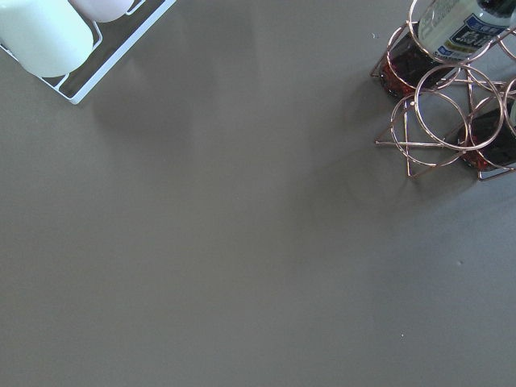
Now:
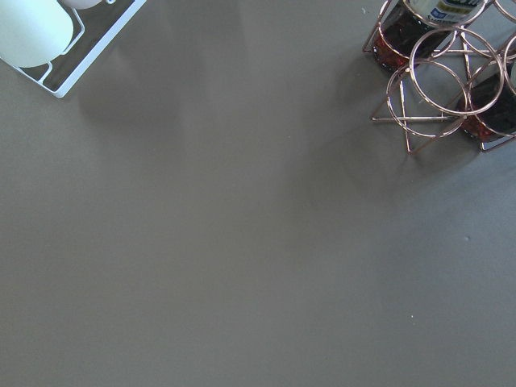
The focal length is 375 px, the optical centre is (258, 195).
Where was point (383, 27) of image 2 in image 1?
[391, 55]
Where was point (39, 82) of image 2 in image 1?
[56, 88]
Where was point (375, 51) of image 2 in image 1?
[382, 76]
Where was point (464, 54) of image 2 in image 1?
[468, 84]
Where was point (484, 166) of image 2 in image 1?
[481, 194]
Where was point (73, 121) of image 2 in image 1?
[87, 127]
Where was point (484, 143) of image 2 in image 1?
[482, 172]
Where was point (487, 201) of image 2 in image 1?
[481, 229]
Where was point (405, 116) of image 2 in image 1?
[407, 141]
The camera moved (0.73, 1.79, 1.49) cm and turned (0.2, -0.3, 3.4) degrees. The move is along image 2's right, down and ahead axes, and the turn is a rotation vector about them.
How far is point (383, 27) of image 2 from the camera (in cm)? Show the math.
In image 1: (391, 55)
Lens distortion: small
Without the rotation = (391, 55) rotated by (-0.2, 0.3, -3.4) degrees = (385, 49)
Disparity in y = 49 − 27 = 22 px
Pixels from centre = 49 − 195 = -146 px
Depth = (focal length × move down − pixels from centre × move ahead) ÷ disparity = (375 × 1.79 − (-146) × 1.49) ÷ 22 = (671.25 − (-217.54)) ÷ 22 = 888.79 ÷ 22 = 40.4 cm
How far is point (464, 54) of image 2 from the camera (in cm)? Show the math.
In image 1: (468, 84)
Lens distortion: small
Without the rotation = (468, 84) rotated by (-0.2, 0.3, -3.4) degrees = (463, 73)
Disparity in y = 73 − 54 = 19 px
Pixels from centre = 73 − 195 = -122 px
Depth = (focal length × move down − pixels from centre × move ahead) ÷ disparity = (375 × 1.79 − (-122) × 1.49) ÷ 19 = (671.25 − (-181.78)) ÷ 19 = 853.03 ÷ 19 = 44.9 cm
